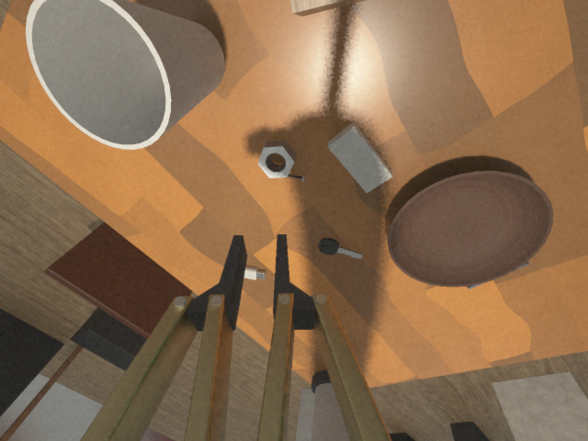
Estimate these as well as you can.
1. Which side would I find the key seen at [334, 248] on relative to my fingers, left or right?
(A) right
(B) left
A
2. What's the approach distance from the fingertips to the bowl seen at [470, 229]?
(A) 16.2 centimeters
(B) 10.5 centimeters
B
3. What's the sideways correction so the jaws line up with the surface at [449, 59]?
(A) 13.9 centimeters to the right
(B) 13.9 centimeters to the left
A
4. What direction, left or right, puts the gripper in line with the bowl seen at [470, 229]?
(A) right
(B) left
A
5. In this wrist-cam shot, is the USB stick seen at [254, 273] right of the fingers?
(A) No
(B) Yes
A
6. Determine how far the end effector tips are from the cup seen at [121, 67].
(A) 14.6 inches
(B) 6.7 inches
B
